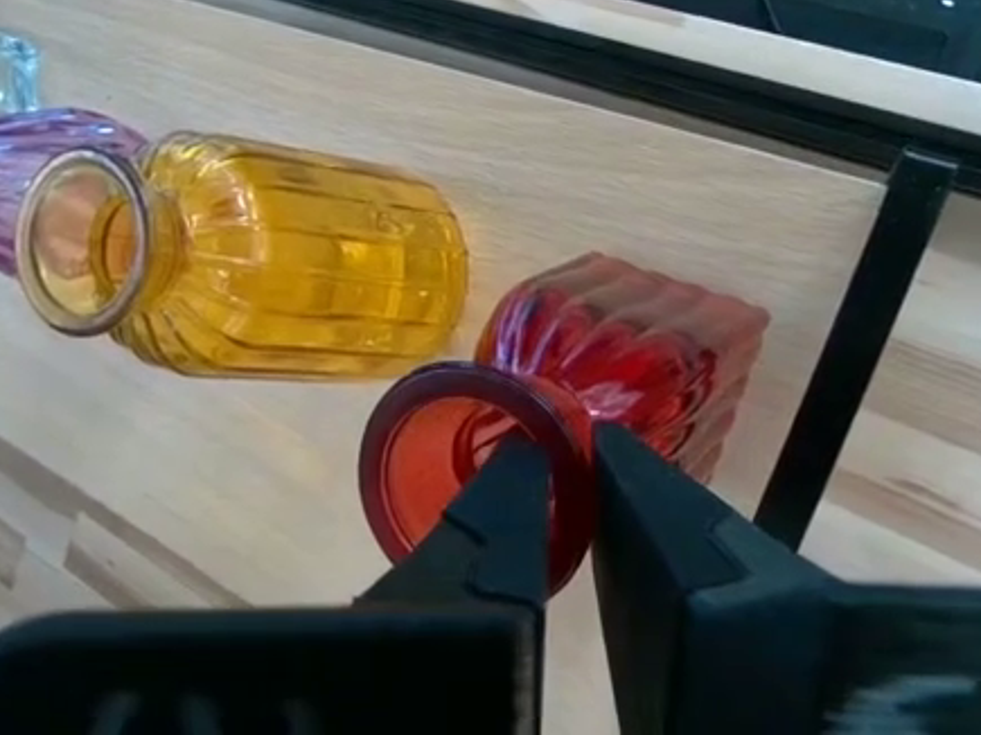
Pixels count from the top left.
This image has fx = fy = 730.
Measure the yellow bottle near x=260, y=260 for me, longest side. Tell me briefly.
Answer:
About 112 mm, I think.
Measured side to side, is the yellow bottle near x=260, y=260 larger than 90 mm? (yes/no)
Answer:
No
